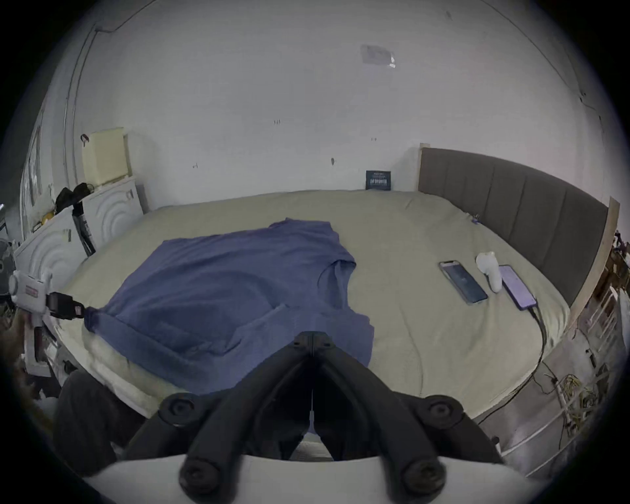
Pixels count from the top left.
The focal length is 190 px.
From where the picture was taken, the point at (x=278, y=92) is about 86.3 cm away.
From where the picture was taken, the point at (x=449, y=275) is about 36.2 cm away.
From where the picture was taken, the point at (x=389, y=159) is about 108.5 cm away.
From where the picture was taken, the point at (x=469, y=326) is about 24.3 cm away.
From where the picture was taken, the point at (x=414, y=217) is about 63.6 cm away.
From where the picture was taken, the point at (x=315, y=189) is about 119.6 cm away.
